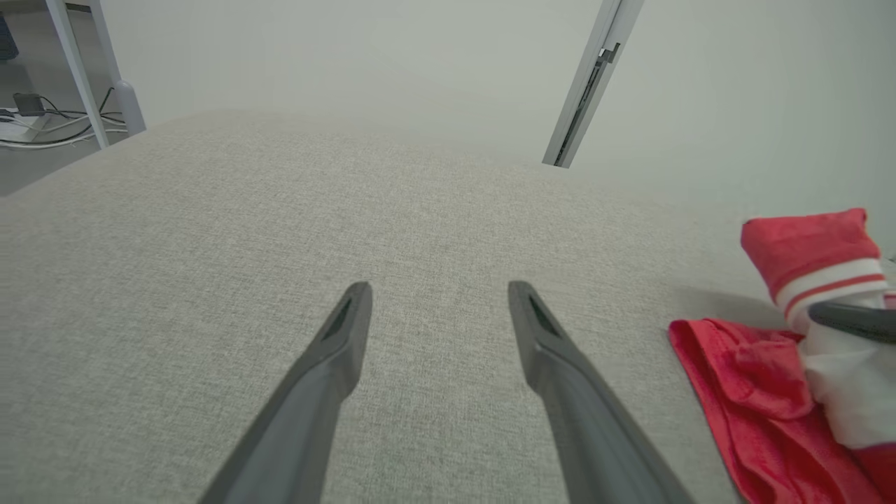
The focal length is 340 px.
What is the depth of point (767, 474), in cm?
15.6
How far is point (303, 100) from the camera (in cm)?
78.0
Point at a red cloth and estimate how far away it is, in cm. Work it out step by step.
Position in the image: (792, 466)
Opposite edges: (716, 442), (810, 396)
Size in the image = √((810 − 716)² + (442 − 396)²) = 105 px
Actual size ≈ 5.1 cm
Depth = focal length × actual size ÷ size in the image = 340 × 5.1 ÷ 105 = 16.5 cm
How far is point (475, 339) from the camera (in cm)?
19.7
